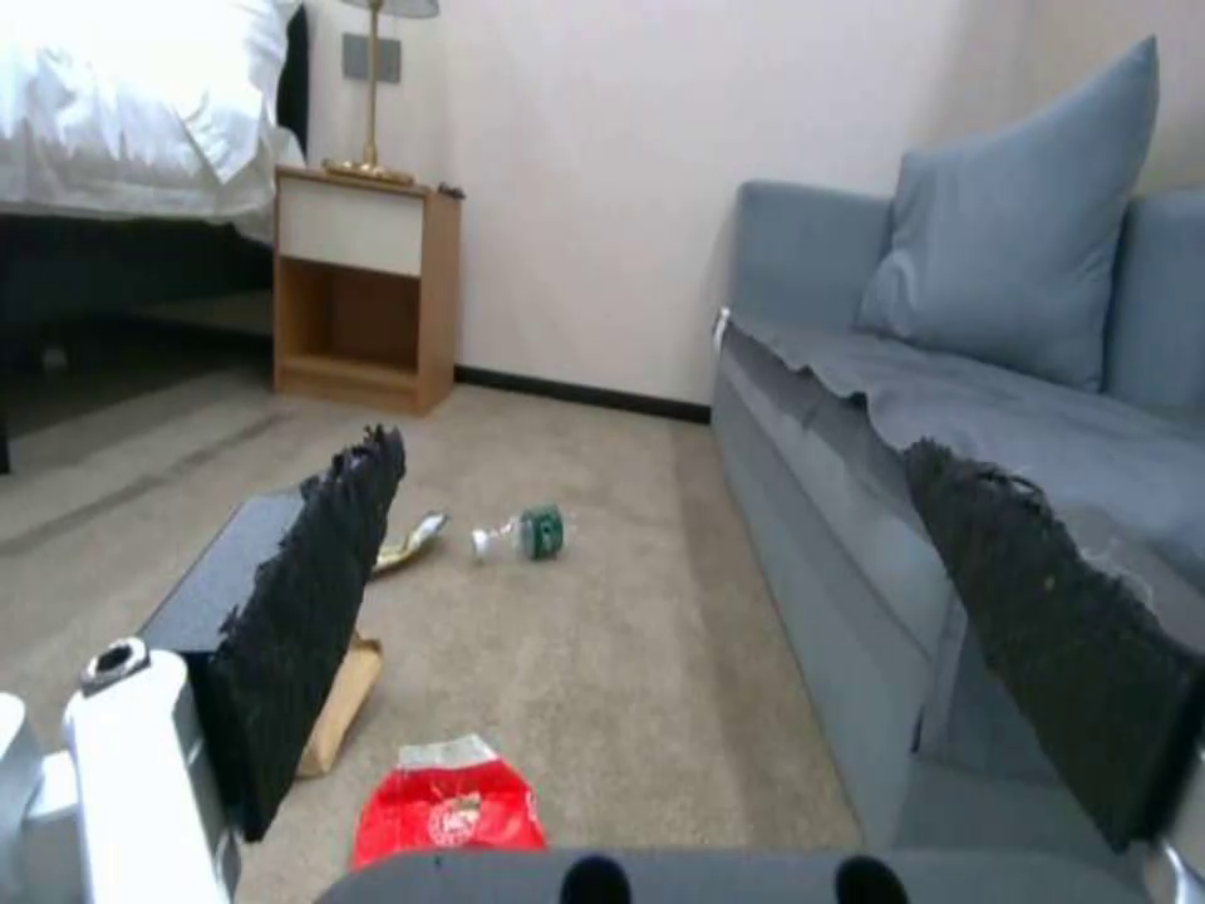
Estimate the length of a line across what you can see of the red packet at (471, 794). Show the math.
Physical span ≈ 14.4 cm
Edges: (363, 807), (530, 788)
Span in pixels = √((530 - 363)² + (807 - 788)²) = 168 px
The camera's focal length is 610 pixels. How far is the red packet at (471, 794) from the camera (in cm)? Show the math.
Distance from the camera = focal length × physical span / span in pixels = 610 × 14.4 / 168 = 52.3 cm
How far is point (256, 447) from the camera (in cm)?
127.6
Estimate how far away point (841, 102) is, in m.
1.811
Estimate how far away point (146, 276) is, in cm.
126.1
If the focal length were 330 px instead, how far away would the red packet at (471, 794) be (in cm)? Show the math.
Distance from the camera = focal length × physical span / span in pixels = 330 × 14.4 / 168 = 28.3 cm
